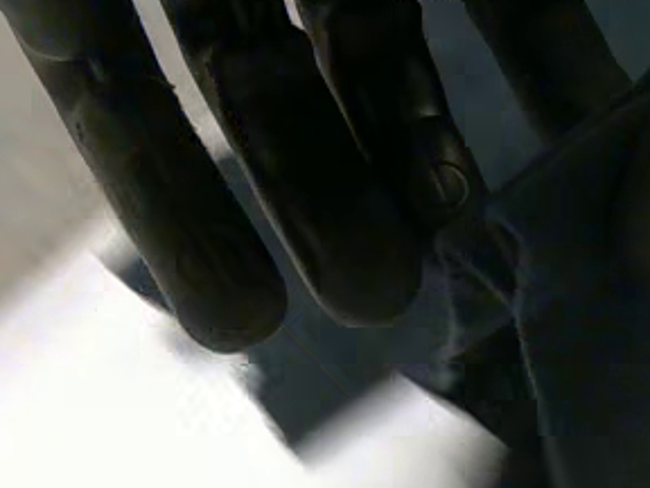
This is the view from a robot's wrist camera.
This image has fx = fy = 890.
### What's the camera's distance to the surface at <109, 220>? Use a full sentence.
The camera sees the surface at <109, 220> at a depth of 721 mm.

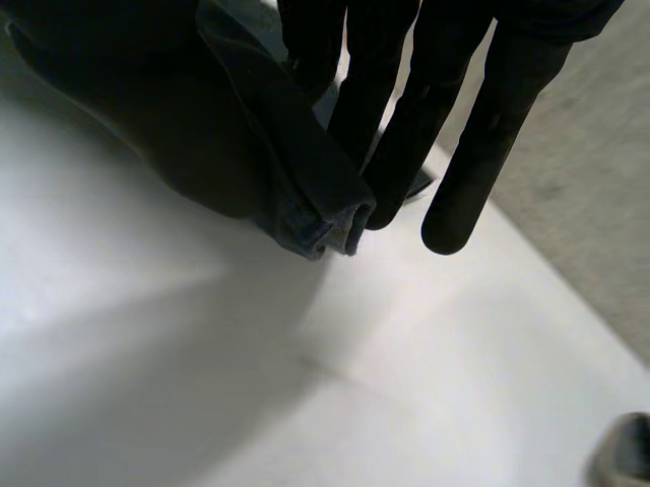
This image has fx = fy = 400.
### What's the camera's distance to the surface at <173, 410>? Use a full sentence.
The camera sees the surface at <173, 410> at a depth of 159 mm.

